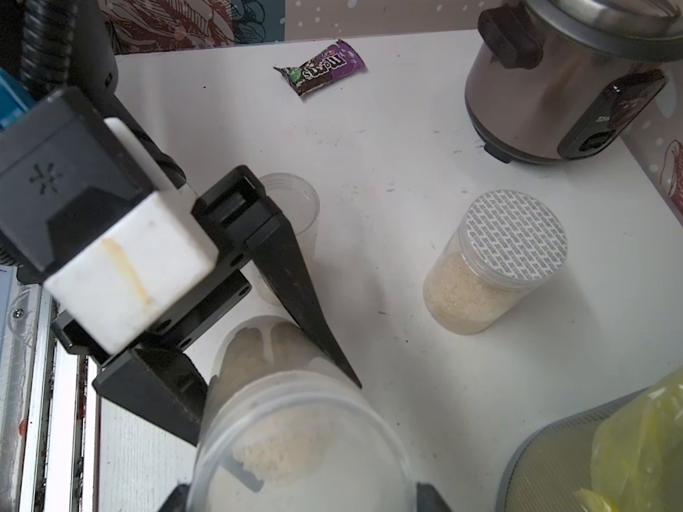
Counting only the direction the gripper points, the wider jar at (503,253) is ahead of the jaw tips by 22.7 cm.
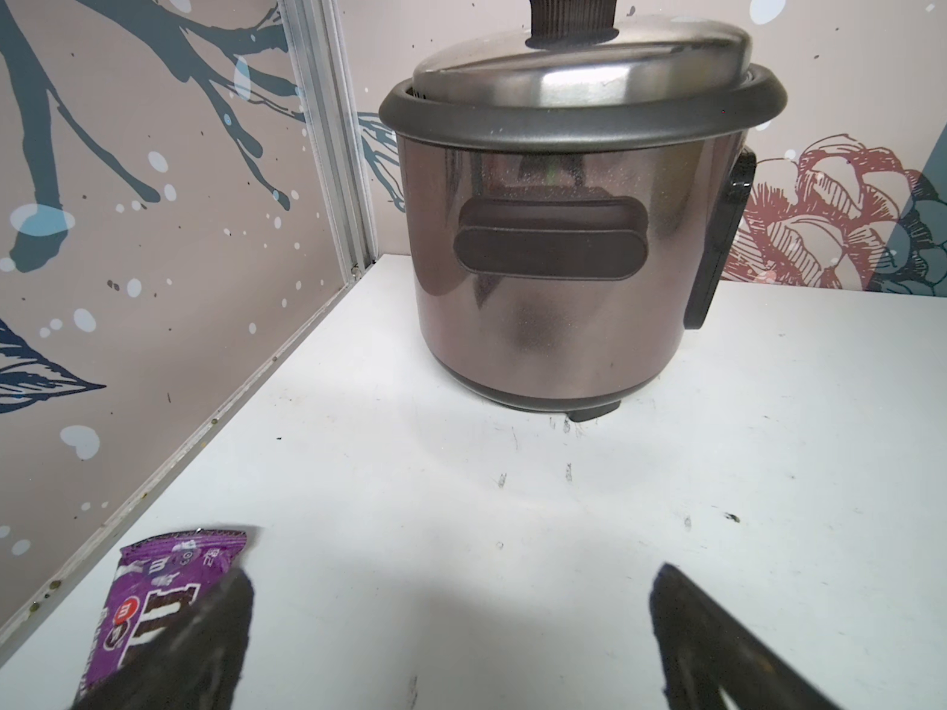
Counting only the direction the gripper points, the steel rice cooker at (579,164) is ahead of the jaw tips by 11.5 cm.
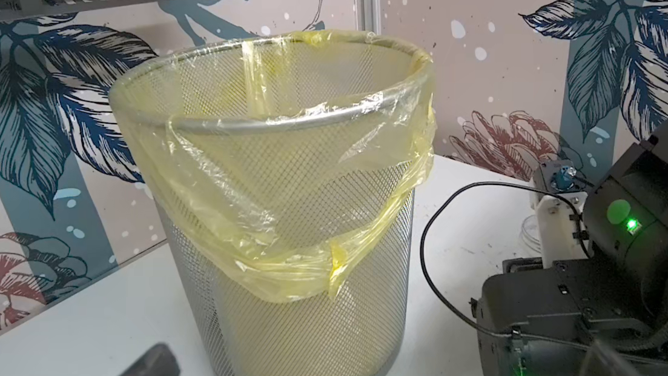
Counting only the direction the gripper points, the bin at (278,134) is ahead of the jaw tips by 15.5 cm.
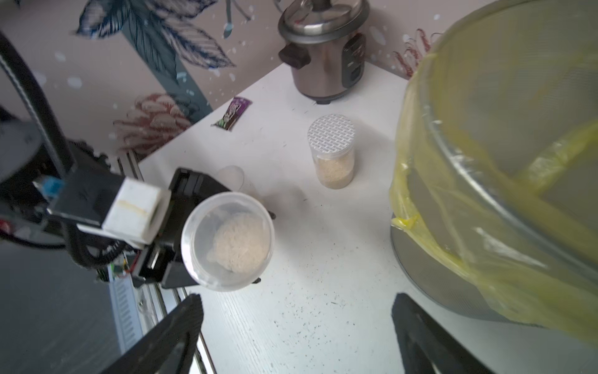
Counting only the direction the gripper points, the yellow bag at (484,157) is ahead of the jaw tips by 5.6 cm.
